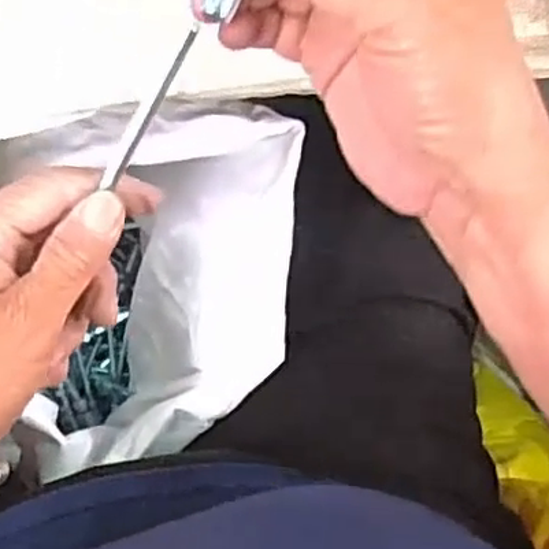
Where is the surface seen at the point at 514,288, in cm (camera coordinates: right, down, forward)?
(8.3, 0.5, 30.6)

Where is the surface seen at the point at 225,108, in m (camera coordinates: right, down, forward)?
(-0.032, -0.102, 0.532)

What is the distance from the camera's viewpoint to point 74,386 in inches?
29.55

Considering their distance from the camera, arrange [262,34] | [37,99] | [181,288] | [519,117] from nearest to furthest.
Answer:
[519,117]
[262,34]
[37,99]
[181,288]

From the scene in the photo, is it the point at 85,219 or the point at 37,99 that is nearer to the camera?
the point at 85,219

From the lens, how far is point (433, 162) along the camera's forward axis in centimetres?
29.5

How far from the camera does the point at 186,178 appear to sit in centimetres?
58.2

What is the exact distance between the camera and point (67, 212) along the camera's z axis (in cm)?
31.4

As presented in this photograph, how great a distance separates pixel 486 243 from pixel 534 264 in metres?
0.018

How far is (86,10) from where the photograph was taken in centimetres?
39.9

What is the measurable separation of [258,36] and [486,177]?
102 millimetres

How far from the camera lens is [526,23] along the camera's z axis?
17.24 inches

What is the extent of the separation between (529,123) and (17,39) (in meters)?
0.239

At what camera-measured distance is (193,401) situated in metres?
0.544

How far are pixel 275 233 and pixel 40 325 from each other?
264mm

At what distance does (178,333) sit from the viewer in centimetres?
59.3

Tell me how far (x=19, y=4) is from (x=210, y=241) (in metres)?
0.214

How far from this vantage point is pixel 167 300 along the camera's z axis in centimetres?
59.8

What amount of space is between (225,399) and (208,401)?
1.1 cm

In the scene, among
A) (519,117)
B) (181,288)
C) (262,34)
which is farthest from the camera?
(181,288)

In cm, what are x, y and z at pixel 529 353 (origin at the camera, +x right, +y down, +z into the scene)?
(9.2, 3.0, 31.6)

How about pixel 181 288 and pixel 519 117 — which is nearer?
pixel 519 117

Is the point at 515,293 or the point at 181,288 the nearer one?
the point at 515,293
